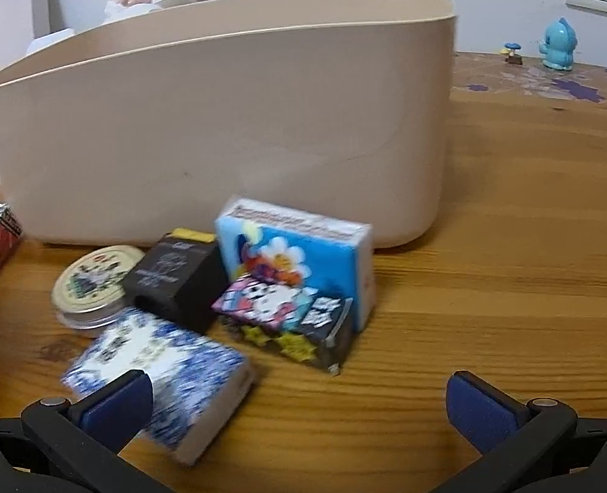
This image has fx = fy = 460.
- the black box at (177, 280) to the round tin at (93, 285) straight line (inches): 2.2
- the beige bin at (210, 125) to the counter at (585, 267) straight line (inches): 7.9
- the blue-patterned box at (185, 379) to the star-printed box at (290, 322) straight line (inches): 1.8
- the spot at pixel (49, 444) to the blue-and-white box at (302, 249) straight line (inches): 4.8
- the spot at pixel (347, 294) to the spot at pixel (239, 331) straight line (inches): 1.9
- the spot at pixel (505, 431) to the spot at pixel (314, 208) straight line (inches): 5.4
